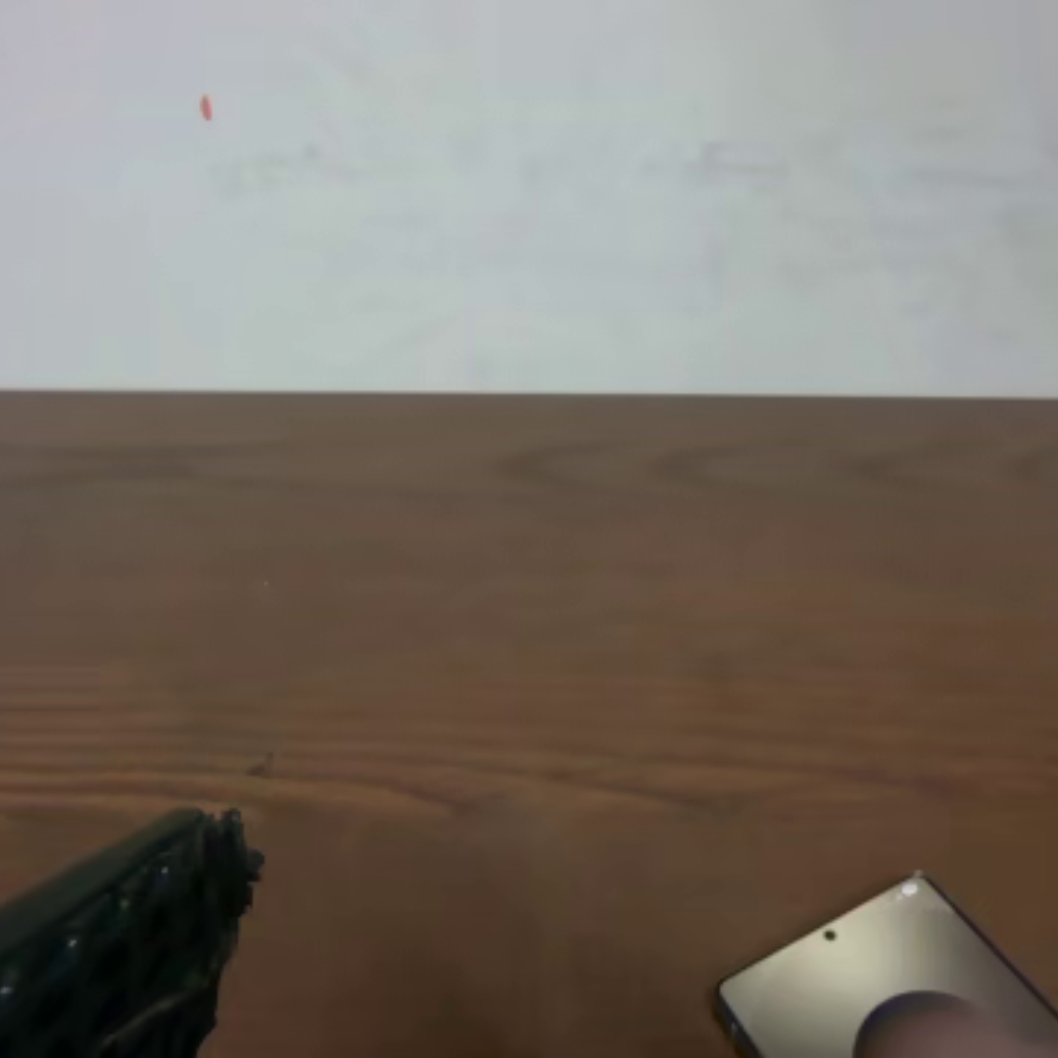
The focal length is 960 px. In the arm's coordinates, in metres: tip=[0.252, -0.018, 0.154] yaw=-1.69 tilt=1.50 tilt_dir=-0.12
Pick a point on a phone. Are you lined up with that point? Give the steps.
Phone: at (894, 985)
Where the gripper would land if lowered straight down: below the image
Gap right in the image ≈ 0.067 m
Gap up in the image ≈ 0.094 m
Image right, in the arm's axes = (cos(yaw), sin(yaw)) = (cos(-1.69), sin(-1.69)) = (-0.119, -0.993)
Image up, in the arm's axes = (-sin(yaw), cos(yaw)) = (0.993, -0.119)
Move = gap right × image right + gap up × image up = 0.067 × (-0.119, -0.993) + 0.094 × (0.993, -0.119) = (0.085, -0.078) m
Target = tip + move = (0.252, -0.018) + (0.085, -0.078) = (0.337, -0.096) m
Distance to move = √(0.085² + (-0.078)²) = 0.115 m
Lined up (within 0.02 m)? 0.115 ≥ 0.02, so no
